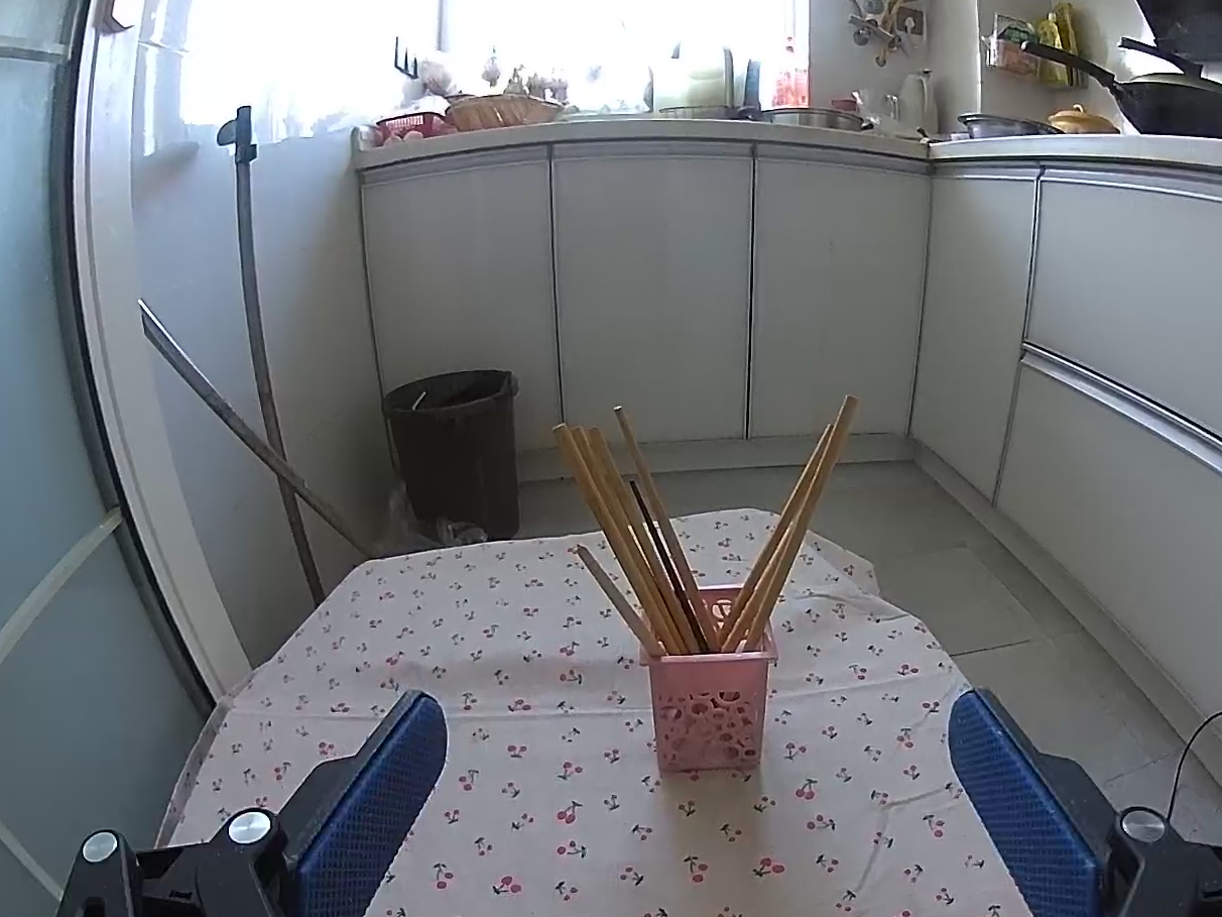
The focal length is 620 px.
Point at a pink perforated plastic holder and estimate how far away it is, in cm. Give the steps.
Location: (709, 701)
Edges: (653, 716), (767, 698)
Apparent size = sqrt((767 - 653)^2 + (716 - 698)^2) = 115 px
Real size ≈ 7.0 cm
Distance = focal length * real size / apparent size = 620 * 7.0 / 115 = 37.7 cm
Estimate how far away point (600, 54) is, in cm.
141.0
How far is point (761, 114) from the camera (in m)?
1.300
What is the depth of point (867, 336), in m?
1.330
